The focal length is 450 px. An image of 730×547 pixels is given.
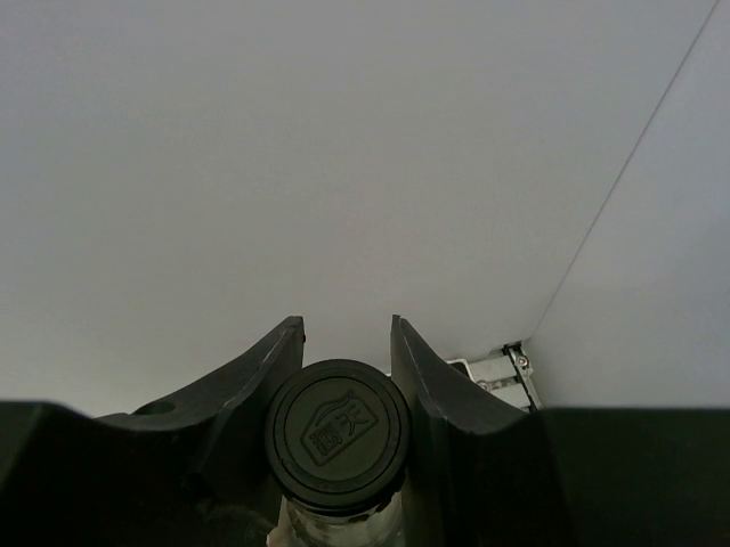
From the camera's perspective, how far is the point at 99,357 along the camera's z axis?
29.4 centimetres

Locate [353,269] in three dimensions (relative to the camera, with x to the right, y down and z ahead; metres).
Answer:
(-0.008, -0.007, 0.281)

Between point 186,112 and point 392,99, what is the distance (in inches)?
3.43

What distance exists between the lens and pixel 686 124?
219 mm

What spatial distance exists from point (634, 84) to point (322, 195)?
0.164m

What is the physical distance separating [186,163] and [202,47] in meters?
0.053

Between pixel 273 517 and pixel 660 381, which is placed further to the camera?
pixel 660 381

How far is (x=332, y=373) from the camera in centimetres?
9.4

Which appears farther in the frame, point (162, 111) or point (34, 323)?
point (34, 323)

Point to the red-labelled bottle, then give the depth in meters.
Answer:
(339, 437), 0.088 meters

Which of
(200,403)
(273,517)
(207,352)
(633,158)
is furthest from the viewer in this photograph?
(207,352)

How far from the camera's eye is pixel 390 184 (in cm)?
23.4

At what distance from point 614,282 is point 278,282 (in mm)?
216

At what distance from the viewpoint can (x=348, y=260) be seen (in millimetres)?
274

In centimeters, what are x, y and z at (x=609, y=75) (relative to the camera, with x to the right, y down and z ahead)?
(11.6, -9.8, 21.1)

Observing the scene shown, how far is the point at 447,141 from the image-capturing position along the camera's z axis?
0.723 ft

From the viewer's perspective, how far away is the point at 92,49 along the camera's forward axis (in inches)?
6.11

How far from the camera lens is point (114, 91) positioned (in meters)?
0.168
